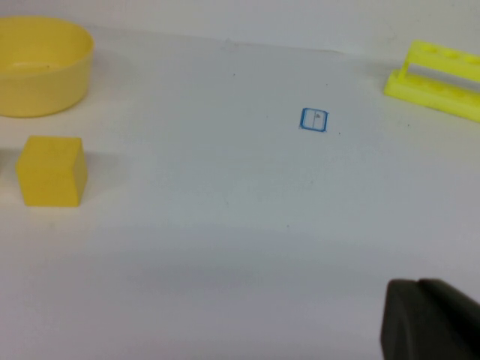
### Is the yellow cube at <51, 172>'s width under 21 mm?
no

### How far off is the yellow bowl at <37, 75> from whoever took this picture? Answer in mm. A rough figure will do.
371 mm

